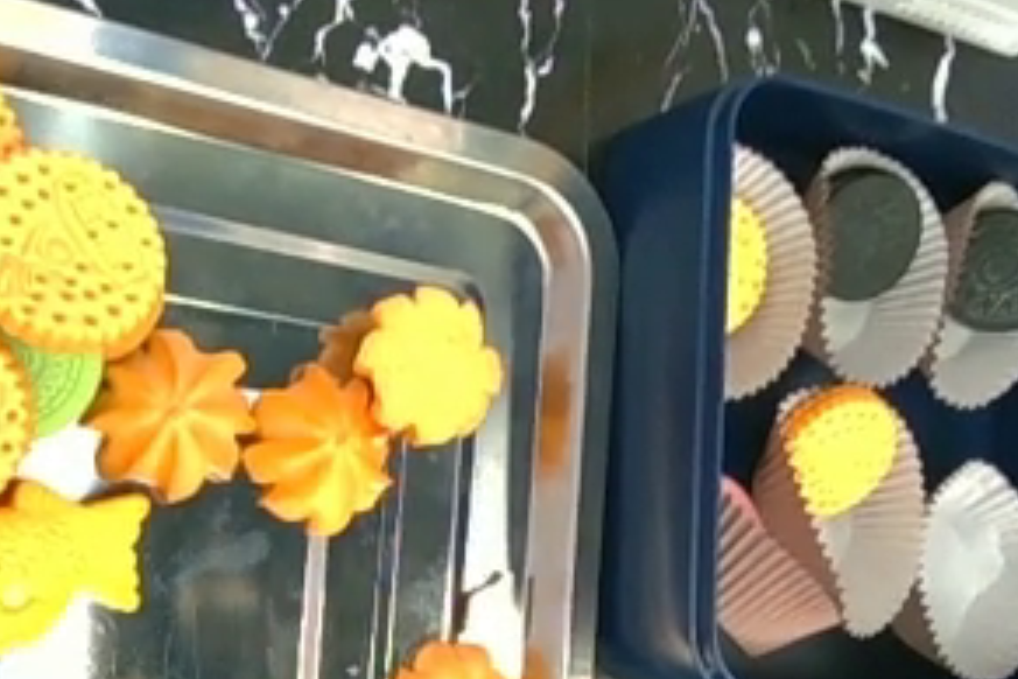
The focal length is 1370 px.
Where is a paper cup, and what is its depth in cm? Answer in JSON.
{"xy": [872, 344], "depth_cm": 47.3}
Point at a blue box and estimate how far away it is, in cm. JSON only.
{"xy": [662, 173], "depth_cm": 41.0}
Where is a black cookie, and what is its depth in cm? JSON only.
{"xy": [1012, 260], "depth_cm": 49.7}
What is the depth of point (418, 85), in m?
0.397
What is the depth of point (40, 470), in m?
0.333
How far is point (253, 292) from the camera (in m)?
0.368
